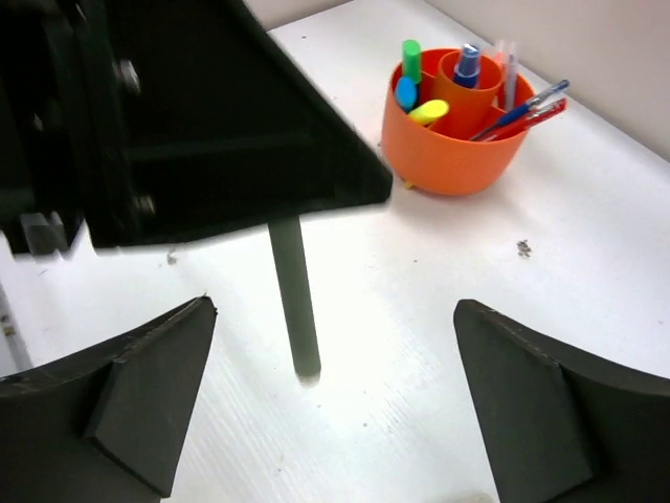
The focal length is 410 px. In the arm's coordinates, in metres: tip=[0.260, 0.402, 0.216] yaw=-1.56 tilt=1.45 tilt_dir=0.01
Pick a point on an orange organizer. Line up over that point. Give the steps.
Orange organizer: pixel (450, 157)
Going straight down, the gripper lands at: (318, 426)
Gap right in the image ~ 0.117 m
Gap up in the image ~ 0.225 m
Image right, in the arm's axes = (cos(yaw), sin(yaw)) = (cos(-1.56), sin(-1.56)) = (0.011, -1.000)
Image up, in the arm's axes = (-sin(yaw), cos(yaw)) = (1.000, 0.011)
Move = gap right * image right + gap up * image up = 0.117 * (0.011, -1.000) + 0.225 * (1.000, 0.011) = (0.226, -0.115) m
New position = tip + move = (0.260, 0.402) + (0.226, -0.115) = (0.486, 0.287) m
Length of the move = sqrt(0.226**2 + (-0.115)**2) = 0.254 m
Lined up already (within 0.02 m)? 0.254 >= 0.02, so no
